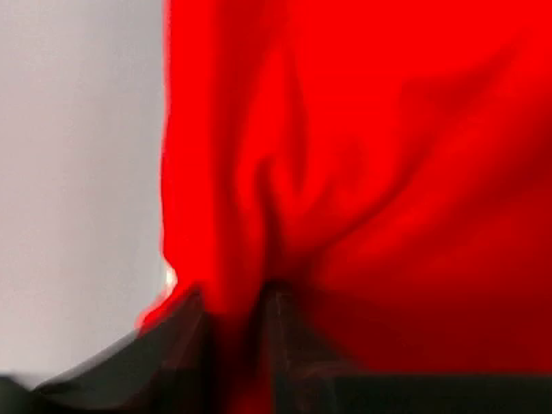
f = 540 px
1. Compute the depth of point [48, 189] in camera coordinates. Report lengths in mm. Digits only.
245
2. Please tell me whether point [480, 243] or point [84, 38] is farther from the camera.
point [84, 38]
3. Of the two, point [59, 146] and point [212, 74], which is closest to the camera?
point [212, 74]
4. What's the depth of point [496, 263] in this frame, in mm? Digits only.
177
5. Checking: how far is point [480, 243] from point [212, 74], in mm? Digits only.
104
